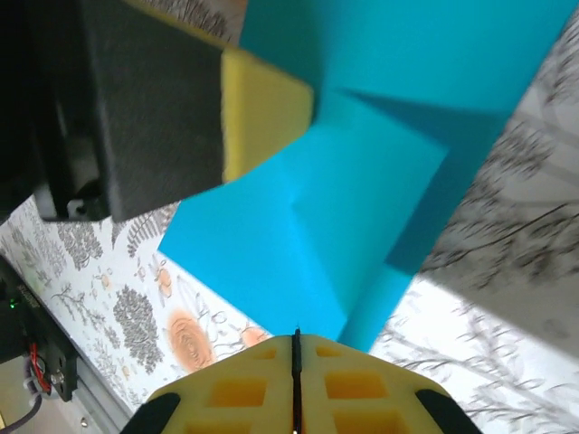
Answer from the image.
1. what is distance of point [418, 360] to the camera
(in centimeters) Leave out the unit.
11.9
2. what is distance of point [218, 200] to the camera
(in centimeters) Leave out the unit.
14.5
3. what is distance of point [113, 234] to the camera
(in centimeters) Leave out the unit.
23.5
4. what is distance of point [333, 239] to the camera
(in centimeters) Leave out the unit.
12.4
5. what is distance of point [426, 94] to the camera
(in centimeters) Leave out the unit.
10.0
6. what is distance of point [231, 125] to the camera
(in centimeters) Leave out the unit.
9.4
